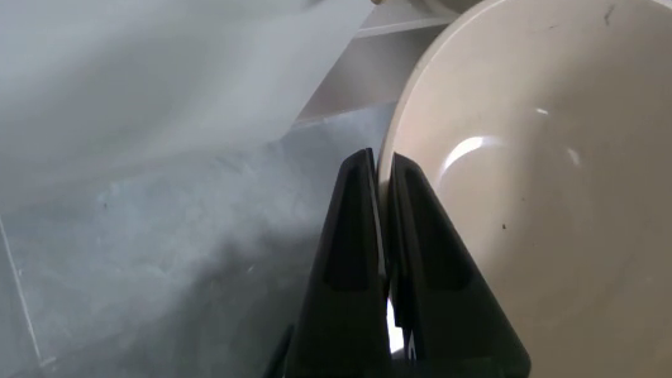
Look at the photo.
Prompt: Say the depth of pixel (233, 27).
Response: ~0.252 m.

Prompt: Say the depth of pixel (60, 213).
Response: ~0.641 m.

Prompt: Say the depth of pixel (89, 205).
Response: ~0.657 m.

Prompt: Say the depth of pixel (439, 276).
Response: ~0.082 m.

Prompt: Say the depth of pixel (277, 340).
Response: ~0.729 m.

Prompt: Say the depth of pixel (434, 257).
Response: ~0.086 m.

